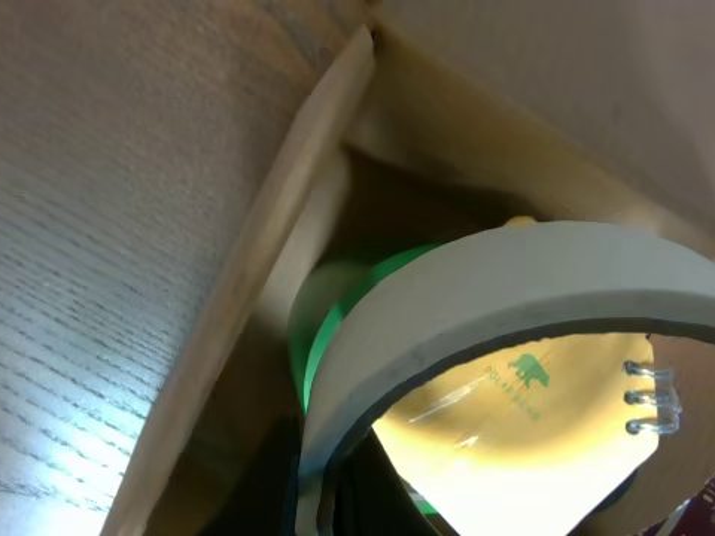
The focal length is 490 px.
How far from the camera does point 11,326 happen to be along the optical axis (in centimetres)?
16.4

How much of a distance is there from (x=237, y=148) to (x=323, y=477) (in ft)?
0.423

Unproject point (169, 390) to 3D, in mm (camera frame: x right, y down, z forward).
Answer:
(-73, 48, 182)

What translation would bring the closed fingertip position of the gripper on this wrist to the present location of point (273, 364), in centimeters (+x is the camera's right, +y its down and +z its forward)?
(-2.4, 0.4, 9.6)

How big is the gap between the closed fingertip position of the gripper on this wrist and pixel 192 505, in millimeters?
130

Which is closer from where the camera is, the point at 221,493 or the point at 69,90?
the point at 69,90

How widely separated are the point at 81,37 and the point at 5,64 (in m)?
0.026

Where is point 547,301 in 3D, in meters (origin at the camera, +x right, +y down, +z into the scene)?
(0.025, 0.004, 0.065)

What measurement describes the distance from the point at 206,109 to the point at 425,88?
0.273ft

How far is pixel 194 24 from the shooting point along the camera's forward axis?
0.164 metres

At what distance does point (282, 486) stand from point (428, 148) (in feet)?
0.505

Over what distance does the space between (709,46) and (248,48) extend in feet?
0.642

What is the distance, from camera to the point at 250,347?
18.8 cm

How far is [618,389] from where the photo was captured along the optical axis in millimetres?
107

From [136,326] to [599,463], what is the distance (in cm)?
15.2

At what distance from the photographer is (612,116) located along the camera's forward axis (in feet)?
0.697

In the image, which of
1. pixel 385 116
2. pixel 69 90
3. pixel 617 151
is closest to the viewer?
pixel 69 90

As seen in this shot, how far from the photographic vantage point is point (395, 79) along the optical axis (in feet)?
0.607

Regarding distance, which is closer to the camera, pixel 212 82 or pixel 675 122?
pixel 212 82

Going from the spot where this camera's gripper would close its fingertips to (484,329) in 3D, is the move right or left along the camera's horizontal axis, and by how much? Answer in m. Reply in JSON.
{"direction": "right", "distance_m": 0.027}

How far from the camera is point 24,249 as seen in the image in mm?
161

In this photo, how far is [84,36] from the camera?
0.509ft

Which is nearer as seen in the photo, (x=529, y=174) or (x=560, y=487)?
(x=560, y=487)

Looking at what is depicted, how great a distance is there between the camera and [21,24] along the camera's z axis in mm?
150

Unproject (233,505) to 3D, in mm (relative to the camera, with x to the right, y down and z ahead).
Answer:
(-16, 30, 59)

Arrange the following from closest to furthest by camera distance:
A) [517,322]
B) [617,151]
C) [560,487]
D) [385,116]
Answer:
[517,322] → [560,487] → [385,116] → [617,151]

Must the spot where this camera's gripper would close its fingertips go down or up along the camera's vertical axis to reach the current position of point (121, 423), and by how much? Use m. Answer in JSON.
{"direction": "down", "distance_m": 0.027}
